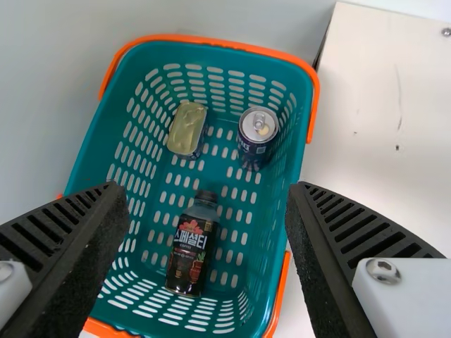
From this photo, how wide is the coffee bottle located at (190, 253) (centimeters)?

Maybe 6 centimeters.

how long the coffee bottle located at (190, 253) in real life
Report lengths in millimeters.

It measures roughly 158 millimeters.

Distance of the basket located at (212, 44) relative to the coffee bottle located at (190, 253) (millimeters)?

About 304 millimeters apart.

